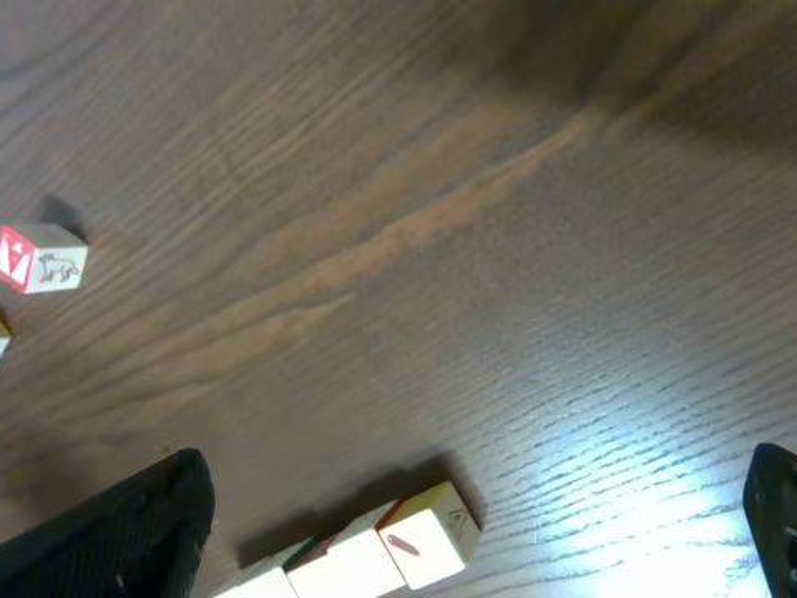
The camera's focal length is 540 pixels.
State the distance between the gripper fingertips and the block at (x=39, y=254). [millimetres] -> Approximately 310 mm.
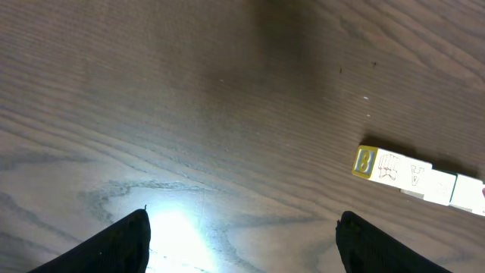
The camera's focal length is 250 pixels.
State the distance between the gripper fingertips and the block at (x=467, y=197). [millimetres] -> Approximately 264 mm.
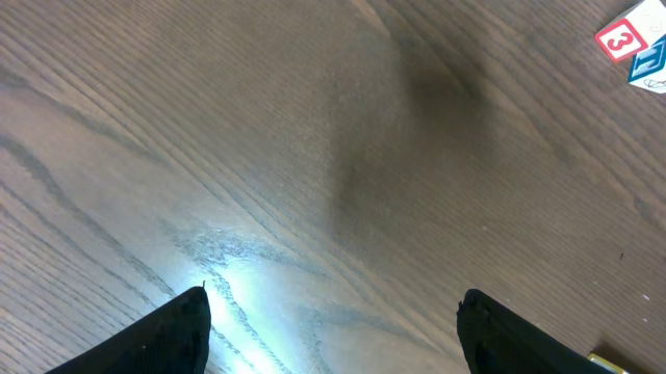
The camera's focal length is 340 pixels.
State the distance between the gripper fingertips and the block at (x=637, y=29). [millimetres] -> Approximately 314 mm.
